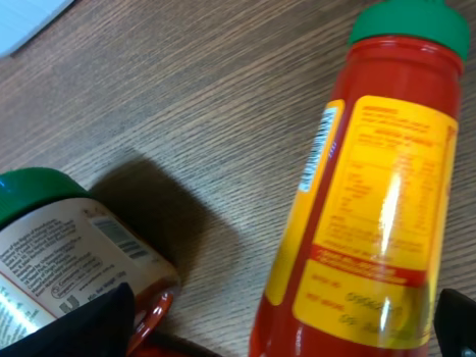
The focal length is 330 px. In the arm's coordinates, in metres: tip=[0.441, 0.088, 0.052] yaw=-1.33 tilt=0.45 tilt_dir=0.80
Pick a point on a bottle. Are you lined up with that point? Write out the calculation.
Bottle: pixel (345, 315)
Where the gripper would land: (290, 293)
Error right in the picture ≈ 0.017 m
Error up in the picture ≈ -0.004 m
Picture right, in the arm's axes = (cos(yaw), sin(yaw)) = (cos(-1.33), sin(-1.33)) = (0.238, -0.971)
Picture up, in the arm's axes = (-sin(yaw), cos(yaw)) = (0.971, 0.238)
Move = error right * picture right + error up * picture up = 0.017 * (0.238, -0.971) + (-0.004) * (0.971, 0.238) = (0.000, -0.017) m
Target = tip + move = (0.441, 0.088) + (0.000, -0.017) = (0.441, 0.071) m
Distance to move = sqrt(0.000^2 + (-0.017)^2) = 0.017 m
Lined up (within 0.02 m)? 0.017 < 0.02, so yes
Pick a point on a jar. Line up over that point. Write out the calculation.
Jar: pixel (53, 251)
Where the gripper would land: (290, 293)
Error right in the picture ≈ -0.095 m
Error up in the picture ≈ 0.006 m
Picture right, in the arm's axes = (cos(yaw), sin(yaw)) = (cos(-1.33), sin(-1.33)) = (0.238, -0.971)
Picture up, in the arm's axes = (-sin(yaw), cos(yaw)) = (0.971, 0.238)
Move = error right * picture right + error up * picture up = -0.095 * (0.238, -0.971) + 0.006 * (0.971, 0.238) = (-0.017, 0.094) m
Target = tip + move = (0.441, 0.088) + (-0.017, 0.094) = (0.424, 0.182) m
Distance to move = sqrt((-0.017)^2 + 0.094^2) = 0.096 m
Lined up before moving (within 0.02 m)? 0.096 >= 0.02, so no
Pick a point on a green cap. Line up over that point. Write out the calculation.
Green cap: pixel (424, 19)
Where the gripper would land: (290, 293)
Error right in the picture ≈ 0.038 m
Error up in the picture ≈ 0.085 m
Picture right, in the arm's axes = (cos(yaw), sin(yaw)) = (cos(-1.33), sin(-1.33)) = (0.238, -0.971)
Picture up, in the arm's axes = (-sin(yaw), cos(yaw)) = (0.971, 0.238)
Move = error right * picture right + error up * picture up = 0.038 * (0.238, -0.971) + 0.085 * (0.971, 0.238) = (0.092, -0.017) m
Target = tip + move = (0.441, 0.088) + (0.092, -0.017) = (0.533, 0.071) m
Distance to move = sqrt(0.092^2 + (-0.017)^2) = 0.094 m
Lined up before moving (within 0.02 m)? 0.094 >= 0.02, so no
